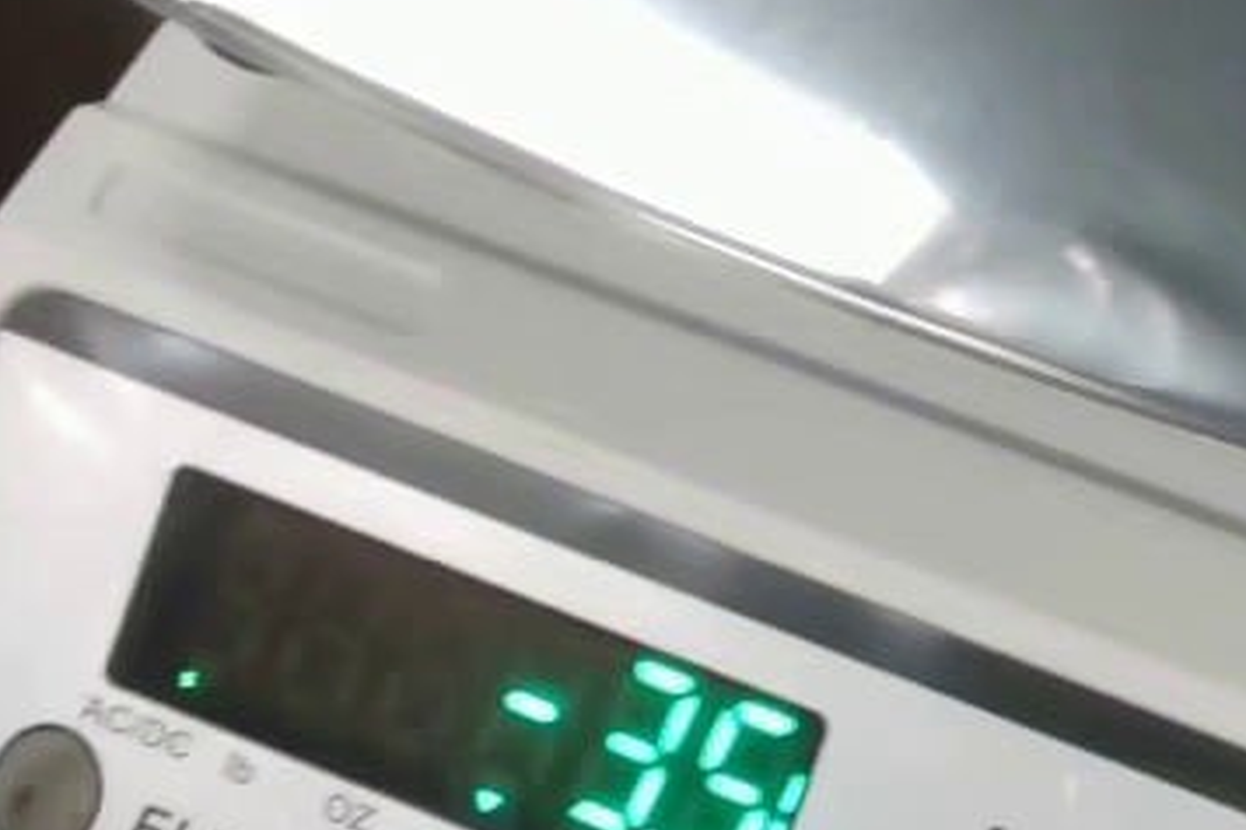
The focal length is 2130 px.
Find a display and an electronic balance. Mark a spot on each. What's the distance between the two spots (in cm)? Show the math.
Display: at (449, 695), depth ~ 23.0 cm
Electronic balance: at (652, 572), depth ~ 22.7 cm
Difference in the image plane ~ 2.6 cm
Depth difference = 23.0 - 22.7 = 0.3 cm
Straight-line distance = sqrt(difference in the image plane**2 + depth difference**2) = sqrt(2.6**2 + 0.3**2) = 2.6 cm
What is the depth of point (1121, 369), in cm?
21.6
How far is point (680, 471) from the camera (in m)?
0.228
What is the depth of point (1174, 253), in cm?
22.2
